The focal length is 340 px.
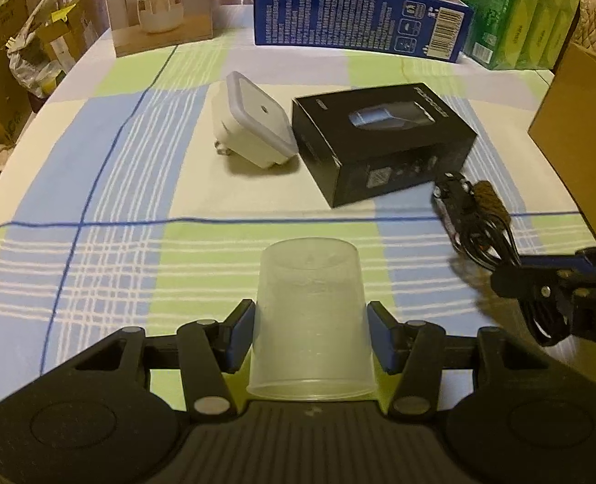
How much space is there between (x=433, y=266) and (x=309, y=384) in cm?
13.6

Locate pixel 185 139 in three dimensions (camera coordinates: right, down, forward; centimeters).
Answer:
(-9.5, -8.5, 26.8)

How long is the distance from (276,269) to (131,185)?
6.31 inches

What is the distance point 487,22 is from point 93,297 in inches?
21.93

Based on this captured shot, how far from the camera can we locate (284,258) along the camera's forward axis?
14.7 cm

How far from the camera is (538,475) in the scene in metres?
0.04

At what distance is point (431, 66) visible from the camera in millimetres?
376

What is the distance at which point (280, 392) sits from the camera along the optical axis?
11.8cm

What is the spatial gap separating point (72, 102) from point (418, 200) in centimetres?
36.7

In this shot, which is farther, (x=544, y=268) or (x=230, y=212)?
(x=230, y=212)

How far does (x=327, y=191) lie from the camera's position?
232 millimetres

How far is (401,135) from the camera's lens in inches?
8.68

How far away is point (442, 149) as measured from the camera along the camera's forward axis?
22.7 centimetres

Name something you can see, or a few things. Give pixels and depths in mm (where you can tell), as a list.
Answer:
- worktop (138, 191): 235 mm
- black product box (380, 141): 215 mm
- clear plastic cup (310, 319)
- white plug-in night light (253, 127): 211 mm

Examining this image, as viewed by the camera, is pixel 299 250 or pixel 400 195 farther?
pixel 400 195

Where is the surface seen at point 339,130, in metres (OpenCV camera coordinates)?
(0.027, -0.074, 0.218)

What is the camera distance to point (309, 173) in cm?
25.3

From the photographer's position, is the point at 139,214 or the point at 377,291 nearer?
the point at 377,291
